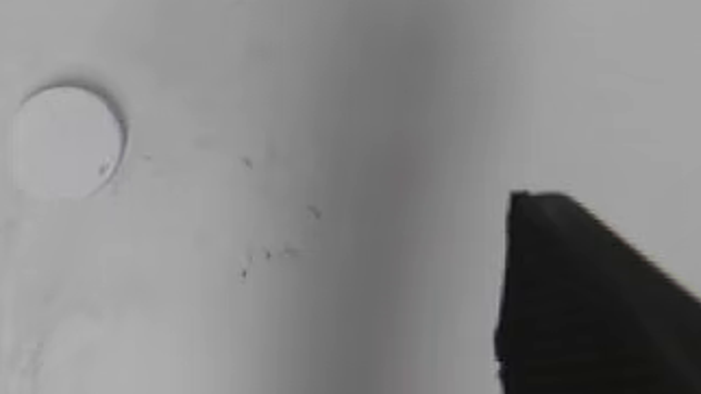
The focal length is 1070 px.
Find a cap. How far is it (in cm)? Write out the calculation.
Pixel: (68, 138)
Opposite edges: (9, 141), (127, 141)
Span in pixels = 127 - 9 = 118 px
Real span ≈ 4.0 cm
Depth = focal length × real span / span in pixels = 1070 × 4.0 / 118 = 36.3 cm
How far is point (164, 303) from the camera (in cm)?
36.6
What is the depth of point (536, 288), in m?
0.11
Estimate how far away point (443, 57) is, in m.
0.38
